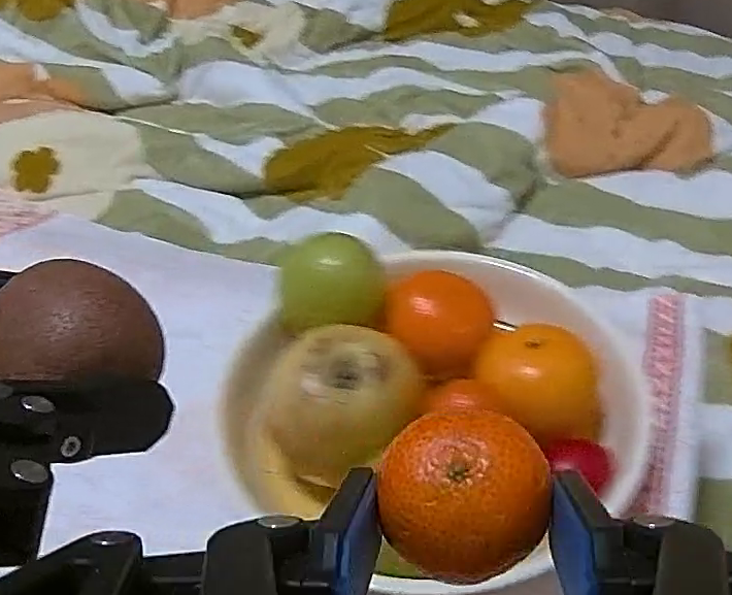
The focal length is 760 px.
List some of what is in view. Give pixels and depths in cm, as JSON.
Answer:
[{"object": "green-striped quilt", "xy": [398, 116], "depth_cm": 94.8}, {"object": "yellow pear", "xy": [341, 401], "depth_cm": 31.1}, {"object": "small orange mandarin", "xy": [465, 494], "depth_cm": 12.8}, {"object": "green apple", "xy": [333, 283], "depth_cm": 35.9}, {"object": "bowl", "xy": [607, 339], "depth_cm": 36.3}]

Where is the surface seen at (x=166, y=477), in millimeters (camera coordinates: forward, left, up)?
(359, 98, -86)

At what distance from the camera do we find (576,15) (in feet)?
3.82

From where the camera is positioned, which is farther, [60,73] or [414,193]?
[60,73]

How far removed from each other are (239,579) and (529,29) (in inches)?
44.91

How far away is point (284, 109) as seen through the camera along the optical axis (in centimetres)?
95.6

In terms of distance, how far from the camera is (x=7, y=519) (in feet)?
0.40

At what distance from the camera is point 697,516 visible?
18.31 inches

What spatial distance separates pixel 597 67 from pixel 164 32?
0.65 m

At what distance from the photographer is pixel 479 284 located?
41.1 cm

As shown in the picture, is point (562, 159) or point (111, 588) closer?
point (111, 588)

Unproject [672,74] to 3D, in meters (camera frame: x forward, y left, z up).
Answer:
(1.024, -0.438, 0.327)

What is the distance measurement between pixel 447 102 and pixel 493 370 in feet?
2.21

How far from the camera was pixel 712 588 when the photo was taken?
76mm

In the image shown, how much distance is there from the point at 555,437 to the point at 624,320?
0.423ft

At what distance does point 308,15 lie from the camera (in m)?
1.16

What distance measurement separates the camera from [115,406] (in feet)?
0.57

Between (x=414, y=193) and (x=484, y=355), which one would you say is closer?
(x=484, y=355)
